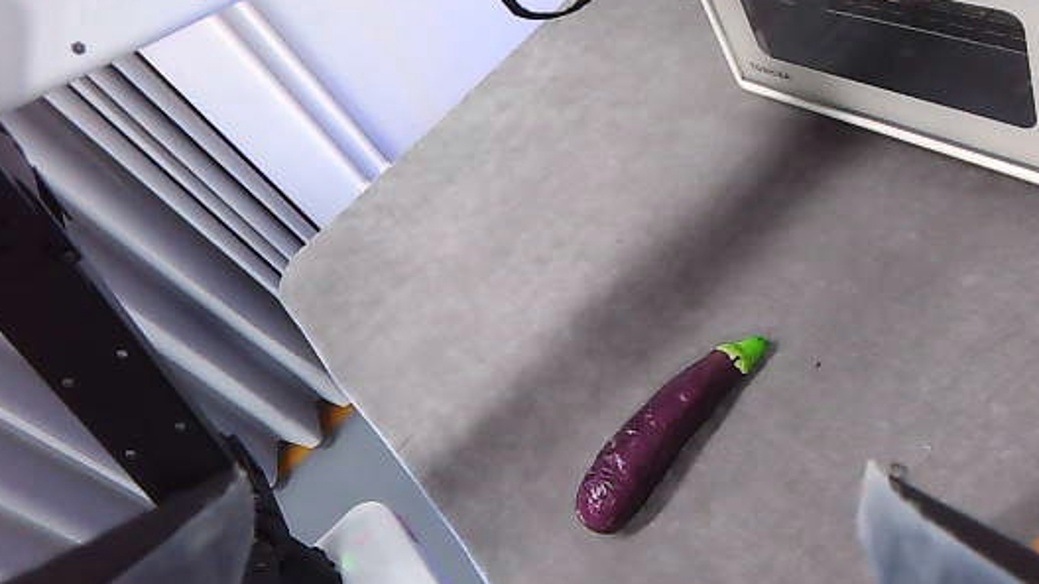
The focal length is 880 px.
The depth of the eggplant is 56.0 cm.
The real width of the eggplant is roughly 3.8 cm.
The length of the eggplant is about 15.7 cm.
